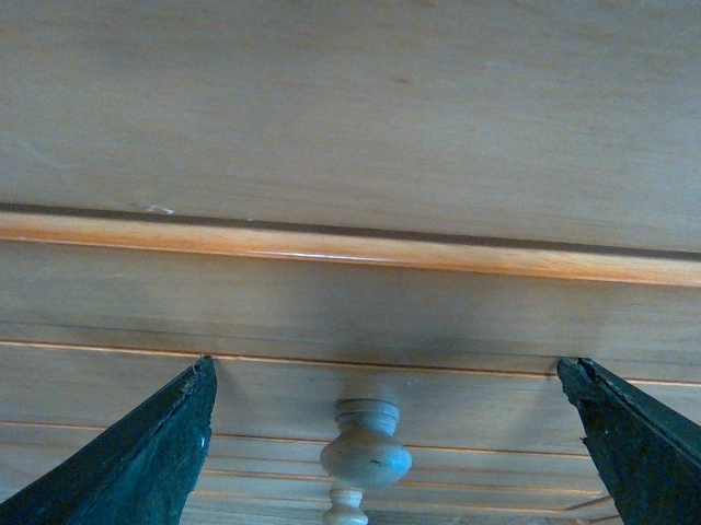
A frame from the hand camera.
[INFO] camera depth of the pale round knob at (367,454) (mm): 111
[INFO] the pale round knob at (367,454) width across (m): 0.019
